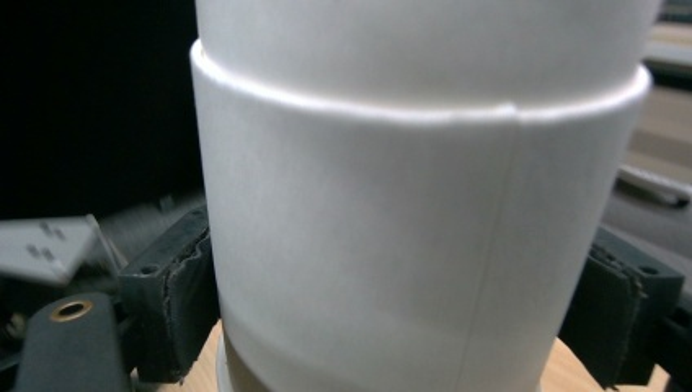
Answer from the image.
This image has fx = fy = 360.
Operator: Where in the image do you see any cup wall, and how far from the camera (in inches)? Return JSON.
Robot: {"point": [408, 245], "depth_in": 1.8}
